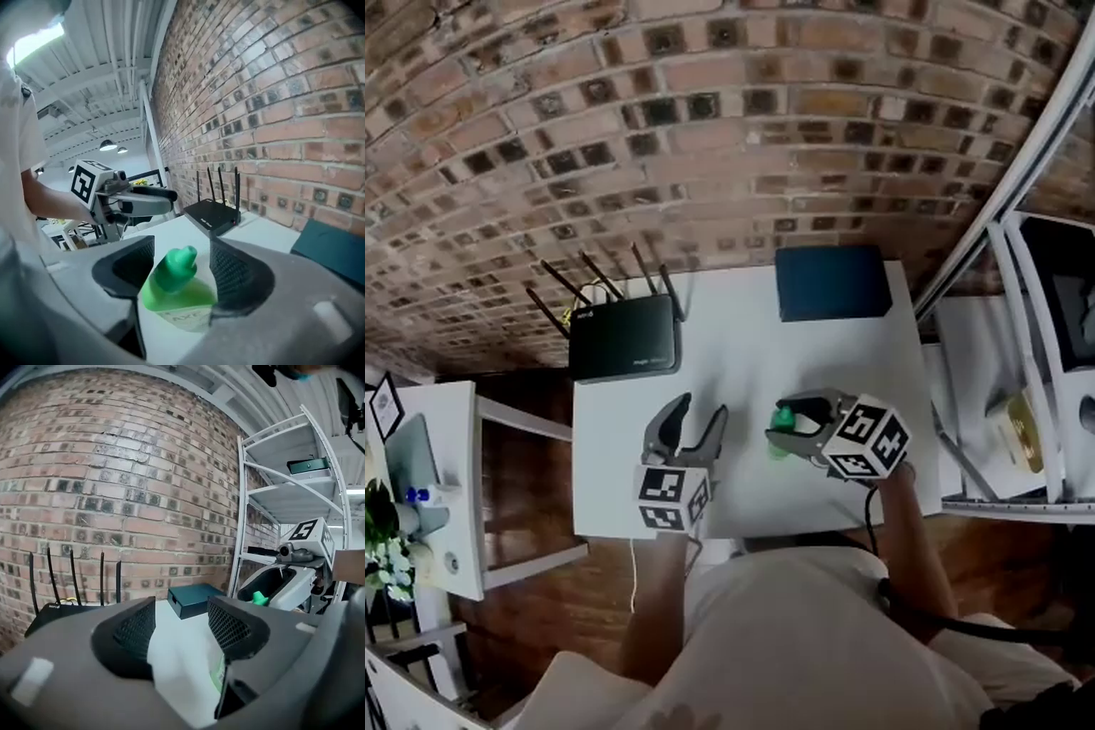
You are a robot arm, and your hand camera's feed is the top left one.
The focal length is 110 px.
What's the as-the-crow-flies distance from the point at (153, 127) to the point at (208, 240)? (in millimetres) 1642 millimetres
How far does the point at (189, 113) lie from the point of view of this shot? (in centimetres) 71.7 centimetres
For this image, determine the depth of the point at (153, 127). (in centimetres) 150.3 centimetres
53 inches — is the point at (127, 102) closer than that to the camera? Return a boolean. False
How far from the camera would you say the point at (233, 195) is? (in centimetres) 55.0 centimetres
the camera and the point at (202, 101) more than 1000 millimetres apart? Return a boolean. False
